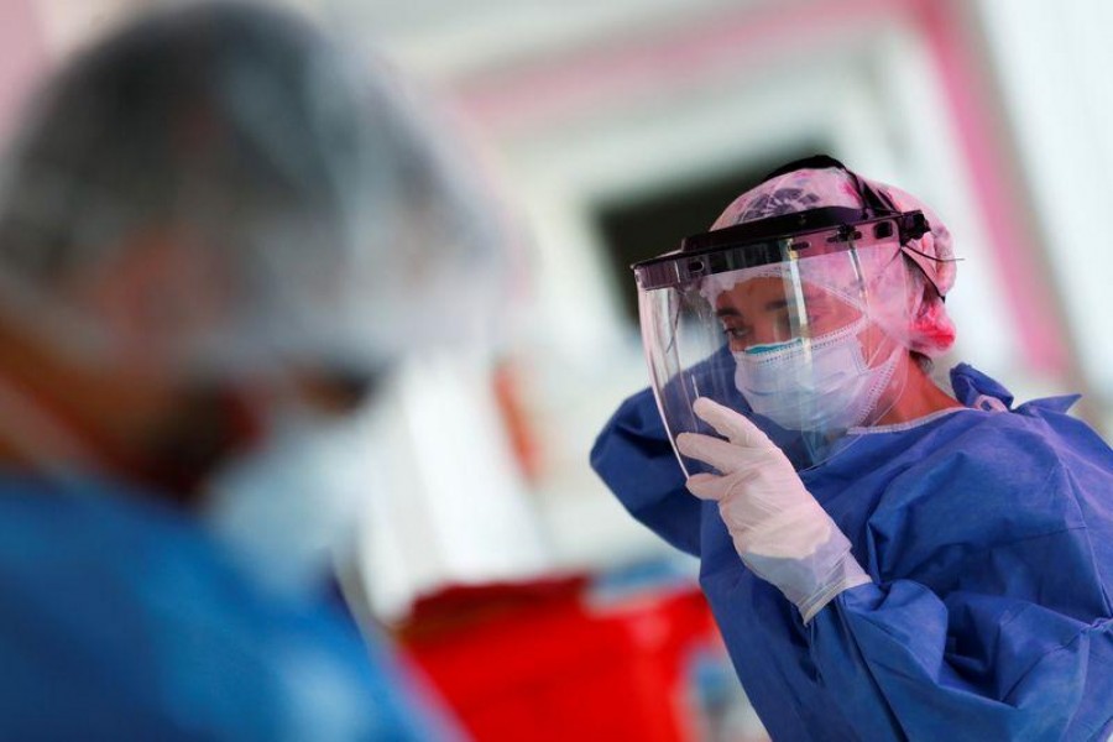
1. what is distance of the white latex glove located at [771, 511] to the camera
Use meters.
1.87
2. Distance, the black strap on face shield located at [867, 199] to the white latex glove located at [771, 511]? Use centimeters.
25
